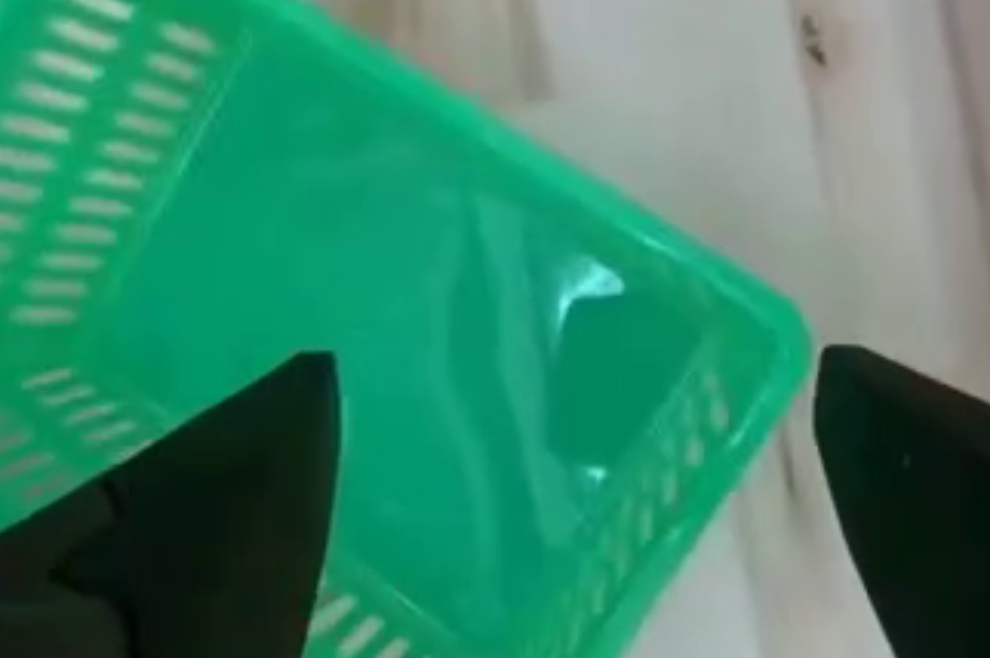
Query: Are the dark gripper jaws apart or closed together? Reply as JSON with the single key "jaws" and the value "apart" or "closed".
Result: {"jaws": "apart"}
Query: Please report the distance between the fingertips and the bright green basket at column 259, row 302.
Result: ~12.6 centimetres.
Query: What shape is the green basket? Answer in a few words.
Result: Rectangular with rounded corners
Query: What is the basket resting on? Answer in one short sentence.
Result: The basket is resting on a pale wood-look surface.
